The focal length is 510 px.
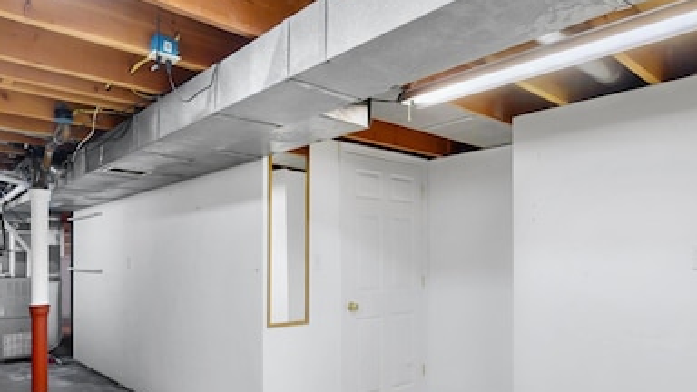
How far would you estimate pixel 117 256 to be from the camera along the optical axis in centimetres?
552

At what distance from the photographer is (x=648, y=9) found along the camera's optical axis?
211 centimetres

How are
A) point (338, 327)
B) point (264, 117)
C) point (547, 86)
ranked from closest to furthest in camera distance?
point (264, 117), point (547, 86), point (338, 327)

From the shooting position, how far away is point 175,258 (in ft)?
14.6

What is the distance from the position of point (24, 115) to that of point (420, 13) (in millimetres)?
2778

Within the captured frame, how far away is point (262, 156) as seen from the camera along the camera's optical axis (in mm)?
3571

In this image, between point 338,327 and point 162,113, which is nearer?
point 162,113

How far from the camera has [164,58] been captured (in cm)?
232

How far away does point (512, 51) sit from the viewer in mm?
2599

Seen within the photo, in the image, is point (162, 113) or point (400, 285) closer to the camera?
point (162, 113)

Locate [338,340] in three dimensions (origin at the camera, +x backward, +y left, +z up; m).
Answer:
(-3.94, 0.09, -1.14)

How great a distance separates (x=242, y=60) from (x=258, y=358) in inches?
82.0

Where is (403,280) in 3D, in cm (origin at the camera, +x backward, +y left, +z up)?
(-457, -47, -76)

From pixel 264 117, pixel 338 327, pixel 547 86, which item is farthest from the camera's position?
pixel 338 327

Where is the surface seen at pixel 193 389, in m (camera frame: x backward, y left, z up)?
(-4.09, 1.32, -1.64)

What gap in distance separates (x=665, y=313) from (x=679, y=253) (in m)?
0.33

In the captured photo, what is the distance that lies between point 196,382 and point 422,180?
2701 millimetres

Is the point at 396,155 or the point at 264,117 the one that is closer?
the point at 264,117

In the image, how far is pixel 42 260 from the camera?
4.12 metres

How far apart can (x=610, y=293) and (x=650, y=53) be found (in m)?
1.31

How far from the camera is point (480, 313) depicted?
4444 mm

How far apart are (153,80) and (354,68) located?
1476mm

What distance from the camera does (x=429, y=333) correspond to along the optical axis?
4749 millimetres
